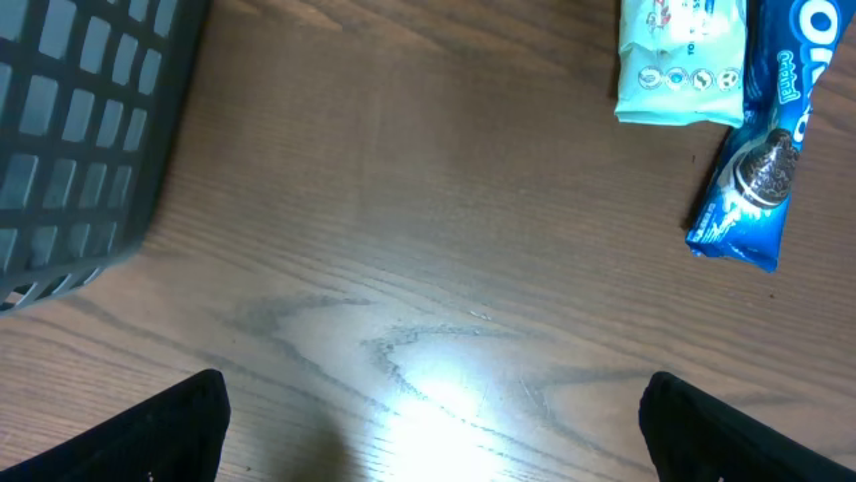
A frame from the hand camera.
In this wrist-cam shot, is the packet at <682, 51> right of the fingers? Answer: yep
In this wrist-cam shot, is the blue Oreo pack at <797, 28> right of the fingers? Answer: yep
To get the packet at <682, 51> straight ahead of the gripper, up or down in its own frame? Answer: Up.
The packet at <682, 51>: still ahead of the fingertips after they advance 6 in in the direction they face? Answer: yep
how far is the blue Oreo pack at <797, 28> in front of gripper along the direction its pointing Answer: Approximately 20.2 cm.
